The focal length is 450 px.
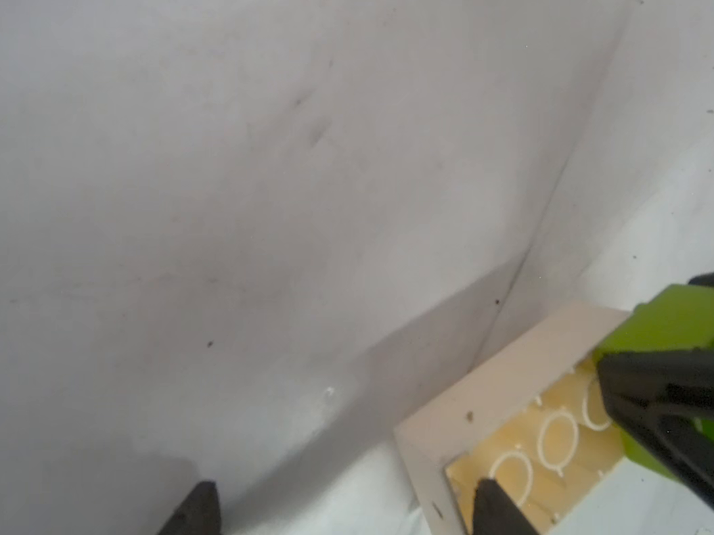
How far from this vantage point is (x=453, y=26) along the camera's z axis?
0.11 metres

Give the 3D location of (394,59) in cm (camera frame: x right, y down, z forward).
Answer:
(0.8, -4.4, 10.1)

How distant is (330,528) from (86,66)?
4.11 inches

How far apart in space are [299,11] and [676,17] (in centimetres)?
12.1

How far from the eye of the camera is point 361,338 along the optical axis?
10.6cm

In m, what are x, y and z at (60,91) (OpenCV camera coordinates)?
(-0.052, -0.029, 0.077)

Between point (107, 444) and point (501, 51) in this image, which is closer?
point (107, 444)

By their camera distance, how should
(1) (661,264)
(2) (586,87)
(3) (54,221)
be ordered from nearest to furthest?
(3) (54,221) → (2) (586,87) → (1) (661,264)

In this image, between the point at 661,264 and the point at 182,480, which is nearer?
the point at 182,480

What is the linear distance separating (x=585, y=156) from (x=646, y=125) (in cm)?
2.7

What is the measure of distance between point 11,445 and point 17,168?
0.05 meters

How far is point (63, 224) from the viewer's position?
8.0 cm

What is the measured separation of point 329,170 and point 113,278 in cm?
4.7

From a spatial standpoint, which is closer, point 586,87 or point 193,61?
point 193,61

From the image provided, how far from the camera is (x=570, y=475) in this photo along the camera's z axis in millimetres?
106

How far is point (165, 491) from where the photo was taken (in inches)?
3.66

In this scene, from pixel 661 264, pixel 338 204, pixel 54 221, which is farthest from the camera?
pixel 661 264

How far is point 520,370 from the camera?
11.0cm

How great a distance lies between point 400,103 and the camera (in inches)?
4.05

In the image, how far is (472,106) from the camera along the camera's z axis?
11.1 cm

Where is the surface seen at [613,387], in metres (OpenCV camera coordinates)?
(0.055, 0.024, 0.099)

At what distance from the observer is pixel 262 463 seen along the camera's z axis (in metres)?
0.10

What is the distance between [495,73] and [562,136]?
2.7 centimetres
